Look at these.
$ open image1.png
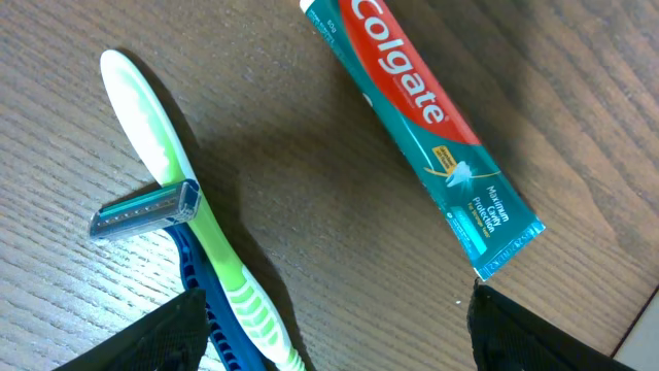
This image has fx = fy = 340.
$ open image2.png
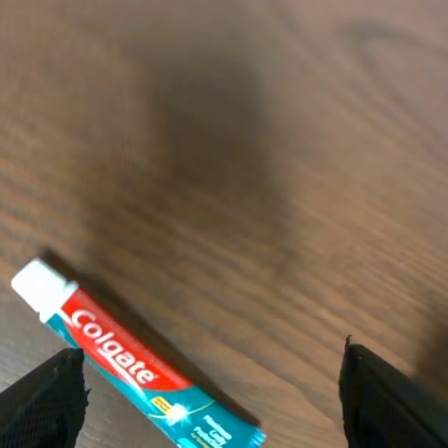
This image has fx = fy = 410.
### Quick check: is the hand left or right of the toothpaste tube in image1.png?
Left.

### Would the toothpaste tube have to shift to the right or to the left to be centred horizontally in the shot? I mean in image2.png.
Right.

